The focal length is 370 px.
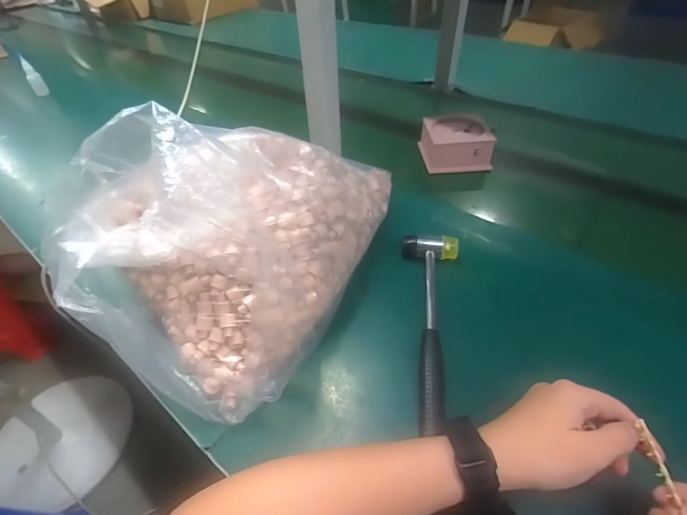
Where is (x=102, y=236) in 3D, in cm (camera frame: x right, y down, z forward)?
(-23.4, -2.1, 35.2)

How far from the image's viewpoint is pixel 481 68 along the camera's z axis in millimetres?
969

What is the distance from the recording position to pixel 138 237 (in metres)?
0.35

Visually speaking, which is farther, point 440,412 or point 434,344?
point 434,344

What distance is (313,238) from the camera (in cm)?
36.8

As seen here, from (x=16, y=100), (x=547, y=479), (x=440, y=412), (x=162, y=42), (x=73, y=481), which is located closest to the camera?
(x=547, y=479)

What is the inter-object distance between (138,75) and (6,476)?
1742mm

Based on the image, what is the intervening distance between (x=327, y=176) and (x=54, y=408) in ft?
3.91

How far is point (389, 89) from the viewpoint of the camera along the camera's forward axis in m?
0.96

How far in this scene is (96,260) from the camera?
34.2 centimetres

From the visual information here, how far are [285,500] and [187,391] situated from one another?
5.70 inches

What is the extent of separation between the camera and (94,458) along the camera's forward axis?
1.04 meters

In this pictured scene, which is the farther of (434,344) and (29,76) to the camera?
(29,76)

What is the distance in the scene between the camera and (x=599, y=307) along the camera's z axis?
60.7 cm

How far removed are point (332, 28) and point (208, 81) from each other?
1179 millimetres

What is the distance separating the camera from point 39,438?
103.4cm

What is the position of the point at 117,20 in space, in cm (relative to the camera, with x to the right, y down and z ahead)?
(-105.4, -110.6, 166.6)

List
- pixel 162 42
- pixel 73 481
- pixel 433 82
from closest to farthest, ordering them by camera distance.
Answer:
1. pixel 433 82
2. pixel 73 481
3. pixel 162 42

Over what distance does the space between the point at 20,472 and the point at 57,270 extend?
1072mm

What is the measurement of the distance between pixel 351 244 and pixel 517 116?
667 mm

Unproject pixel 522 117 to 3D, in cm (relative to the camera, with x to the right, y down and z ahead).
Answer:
(40.7, -31.8, 83.7)

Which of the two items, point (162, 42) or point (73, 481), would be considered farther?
point (162, 42)

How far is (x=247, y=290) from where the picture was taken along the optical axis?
353 mm
